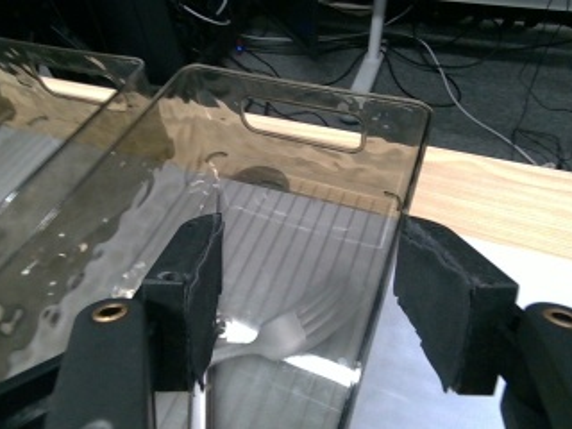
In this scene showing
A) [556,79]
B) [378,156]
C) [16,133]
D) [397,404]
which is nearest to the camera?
[397,404]

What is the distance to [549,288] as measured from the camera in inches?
8.57

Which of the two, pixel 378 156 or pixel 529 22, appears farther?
pixel 529 22

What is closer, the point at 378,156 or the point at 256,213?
the point at 378,156

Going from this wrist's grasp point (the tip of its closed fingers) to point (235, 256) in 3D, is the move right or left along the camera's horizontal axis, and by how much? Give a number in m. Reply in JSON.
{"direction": "left", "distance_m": 0.037}

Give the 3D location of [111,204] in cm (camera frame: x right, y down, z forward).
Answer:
(-9.9, -0.6, 21.7)

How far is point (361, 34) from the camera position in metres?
1.60

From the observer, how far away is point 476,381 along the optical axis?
75 mm

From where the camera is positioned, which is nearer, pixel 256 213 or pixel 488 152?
pixel 256 213

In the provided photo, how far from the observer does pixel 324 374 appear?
19.7 cm

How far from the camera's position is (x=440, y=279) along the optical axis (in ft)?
0.26

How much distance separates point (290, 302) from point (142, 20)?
4.219 feet

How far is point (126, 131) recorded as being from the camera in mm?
208

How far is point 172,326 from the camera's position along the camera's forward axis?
6.9 cm

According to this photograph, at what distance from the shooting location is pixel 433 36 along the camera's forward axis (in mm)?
1559

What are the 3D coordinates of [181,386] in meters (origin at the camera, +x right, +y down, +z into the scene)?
(-0.020, 0.033, 0.072)

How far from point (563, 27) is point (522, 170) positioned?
5.448 feet

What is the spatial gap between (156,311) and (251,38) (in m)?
1.80

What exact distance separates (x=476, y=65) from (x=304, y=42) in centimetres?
63.6

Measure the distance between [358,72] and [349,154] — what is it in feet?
4.31

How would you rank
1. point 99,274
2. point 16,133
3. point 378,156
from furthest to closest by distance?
point 16,133 → point 378,156 → point 99,274

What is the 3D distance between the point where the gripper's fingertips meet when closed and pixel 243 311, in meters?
0.12

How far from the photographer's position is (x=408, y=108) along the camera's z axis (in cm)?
20.6

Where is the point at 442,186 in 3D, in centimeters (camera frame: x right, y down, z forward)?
(11.6, -2.1, 29.4)

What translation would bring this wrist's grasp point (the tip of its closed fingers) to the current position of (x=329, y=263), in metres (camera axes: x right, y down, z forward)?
(0.022, 0.023, 0.124)

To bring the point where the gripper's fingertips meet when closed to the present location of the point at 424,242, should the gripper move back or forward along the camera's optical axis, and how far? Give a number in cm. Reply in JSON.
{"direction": "back", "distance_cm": 2.4}

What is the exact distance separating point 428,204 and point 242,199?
134mm
